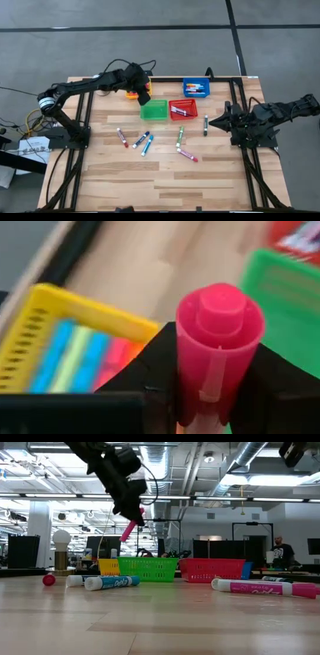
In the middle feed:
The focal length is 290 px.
estimated width of the pink marker at (217, 337): 1.7 cm
range to the pink marker at (217, 337): 6.1 cm
